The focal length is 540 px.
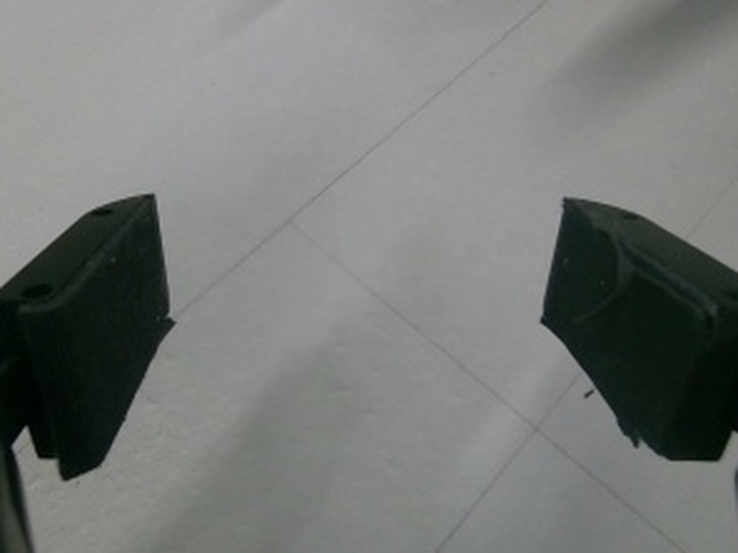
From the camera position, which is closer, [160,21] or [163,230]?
[163,230]

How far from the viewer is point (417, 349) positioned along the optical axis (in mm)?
152

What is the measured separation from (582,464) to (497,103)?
0.120 m

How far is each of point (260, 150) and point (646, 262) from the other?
0.132 m

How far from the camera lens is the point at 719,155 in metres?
0.183

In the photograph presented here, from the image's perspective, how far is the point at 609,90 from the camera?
195mm

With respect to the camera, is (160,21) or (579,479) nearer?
(579,479)

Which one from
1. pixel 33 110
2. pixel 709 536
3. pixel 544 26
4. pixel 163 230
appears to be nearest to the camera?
pixel 709 536

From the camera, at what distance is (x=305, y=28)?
210mm

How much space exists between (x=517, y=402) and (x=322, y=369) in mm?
52

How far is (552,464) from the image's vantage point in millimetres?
138

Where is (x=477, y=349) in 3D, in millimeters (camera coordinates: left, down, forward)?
(-29, 20, 152)

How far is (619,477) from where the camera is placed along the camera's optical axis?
0.137 metres

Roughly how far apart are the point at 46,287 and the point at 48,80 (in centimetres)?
16.5

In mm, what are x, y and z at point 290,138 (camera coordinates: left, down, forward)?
(27, -48, 185)

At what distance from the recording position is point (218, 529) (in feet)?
0.420

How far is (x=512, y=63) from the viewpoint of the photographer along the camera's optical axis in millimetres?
201

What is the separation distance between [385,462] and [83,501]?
0.253ft

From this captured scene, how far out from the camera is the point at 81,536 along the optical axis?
126 mm

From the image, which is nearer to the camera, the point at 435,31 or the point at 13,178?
the point at 13,178

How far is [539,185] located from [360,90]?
0.233 ft

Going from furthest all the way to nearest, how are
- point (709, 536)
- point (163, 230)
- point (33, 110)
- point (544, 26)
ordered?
point (544, 26), point (33, 110), point (163, 230), point (709, 536)

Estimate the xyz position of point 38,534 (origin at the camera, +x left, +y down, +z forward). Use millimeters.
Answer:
(82, 64, 126)
